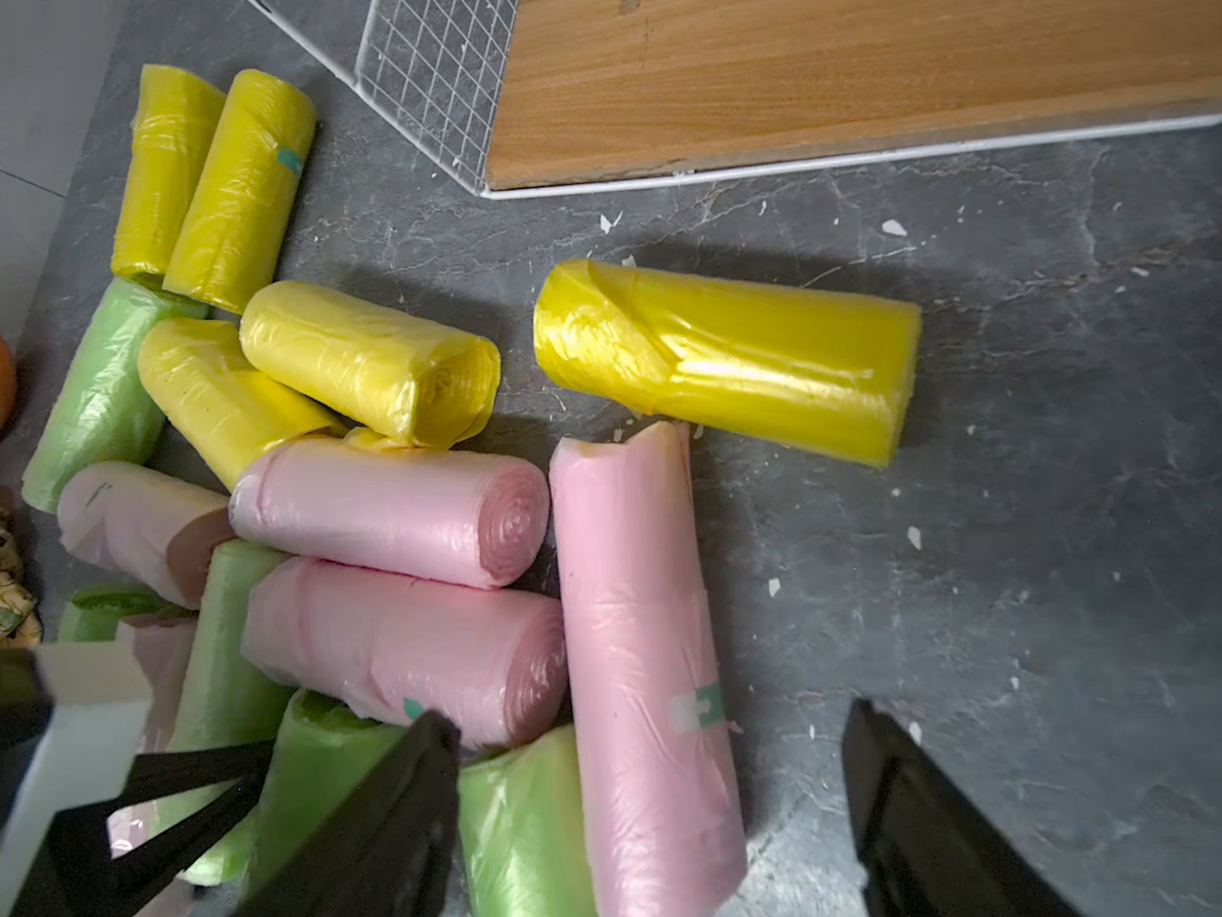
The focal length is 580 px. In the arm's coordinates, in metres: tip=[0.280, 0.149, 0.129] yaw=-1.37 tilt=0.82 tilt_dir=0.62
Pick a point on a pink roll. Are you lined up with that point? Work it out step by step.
Pink roll: pixel (636, 604)
Spot straight below the gripper: (801, 653)
Offset right in the picture ~ -0.044 m
Offset up in the picture ~ 0.015 m
Picture right, in the arm's axes = (cos(yaw), sin(yaw)) = (cos(-1.37), sin(-1.37)) = (0.199, -0.980)
Picture up, in the arm's axes = (-sin(yaw), cos(yaw)) = (0.980, 0.199)
Move = offset right * picture right + offset up * picture up = -0.044 * (0.199, -0.980) + 0.015 * (0.980, 0.199) = (0.006, 0.046) m
New position = tip + move = (0.280, 0.149) + (0.006, 0.046) = (0.286, 0.195) m
Distance to move = sqrt(0.006**2 + 0.046**2) = 0.046 m
Lined up (within 0.02 m)? 0.046 >= 0.02, so no
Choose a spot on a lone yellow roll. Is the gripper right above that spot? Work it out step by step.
Lone yellow roll: pixel (723, 357)
Spot straight below the gripper: (801, 653)
Offset right in the picture ~ -0.011 m
Offset up in the picture ~ 0.086 m
Picture right, in the arm's axes = (cos(yaw), sin(yaw)) = (cos(-1.37), sin(-1.37)) = (0.199, -0.980)
Picture up, in the arm's axes = (-sin(yaw), cos(yaw)) = (0.980, 0.199)
Move = offset right * picture right + offset up * picture up = -0.011 * (0.199, -0.980) + 0.086 * (0.980, 0.199) = (0.082, 0.028) m
New position = tip + move = (0.280, 0.149) + (0.082, 0.028) = (0.362, 0.177) m
Distance to move = sqrt(0.082**2 + 0.028**2) = 0.087 m
Lined up (within 0.02 m)? 0.087 >= 0.02, so no
